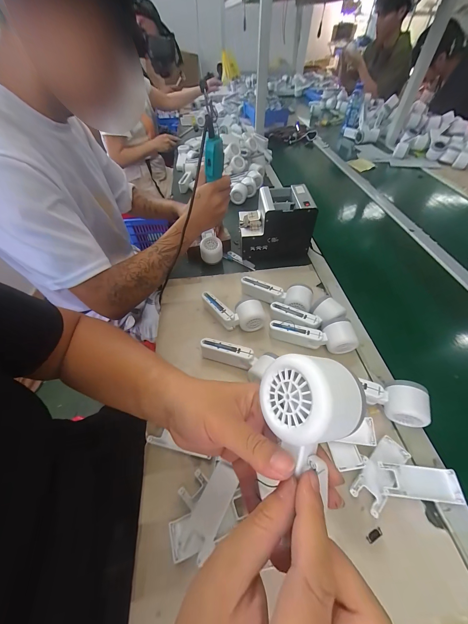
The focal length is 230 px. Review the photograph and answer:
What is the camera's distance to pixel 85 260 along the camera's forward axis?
0.439m

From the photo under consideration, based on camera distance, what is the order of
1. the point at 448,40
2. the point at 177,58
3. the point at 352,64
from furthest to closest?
the point at 352,64
the point at 448,40
the point at 177,58

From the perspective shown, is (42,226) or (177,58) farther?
(177,58)

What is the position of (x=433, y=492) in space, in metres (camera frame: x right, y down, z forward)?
(0.273, 0.247, 0.319)

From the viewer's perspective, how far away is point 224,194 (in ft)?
1.706

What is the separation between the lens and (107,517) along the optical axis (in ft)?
1.099

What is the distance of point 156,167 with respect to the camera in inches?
52.89

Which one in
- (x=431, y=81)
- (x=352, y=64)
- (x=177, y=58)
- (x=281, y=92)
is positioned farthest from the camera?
(x=281, y=92)

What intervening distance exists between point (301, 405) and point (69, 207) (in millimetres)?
527

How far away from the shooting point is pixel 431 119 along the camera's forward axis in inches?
43.72

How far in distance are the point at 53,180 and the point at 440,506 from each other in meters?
0.786

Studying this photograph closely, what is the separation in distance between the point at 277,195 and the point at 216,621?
718 mm

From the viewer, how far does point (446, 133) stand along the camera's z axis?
110.6 centimetres

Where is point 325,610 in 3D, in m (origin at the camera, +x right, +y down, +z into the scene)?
(0.041, 0.134, 0.105)

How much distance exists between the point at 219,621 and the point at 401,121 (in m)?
1.710

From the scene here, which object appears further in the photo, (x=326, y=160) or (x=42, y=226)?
(x=326, y=160)

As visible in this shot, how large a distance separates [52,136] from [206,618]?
0.704 meters

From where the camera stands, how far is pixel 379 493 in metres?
0.323

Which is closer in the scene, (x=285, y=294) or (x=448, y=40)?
(x=285, y=294)

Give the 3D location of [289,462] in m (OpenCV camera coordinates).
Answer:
(0.036, 0.099, 0.153)

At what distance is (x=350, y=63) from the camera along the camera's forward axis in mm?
1567

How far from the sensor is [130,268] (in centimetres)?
46.9

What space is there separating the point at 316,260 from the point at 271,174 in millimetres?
680
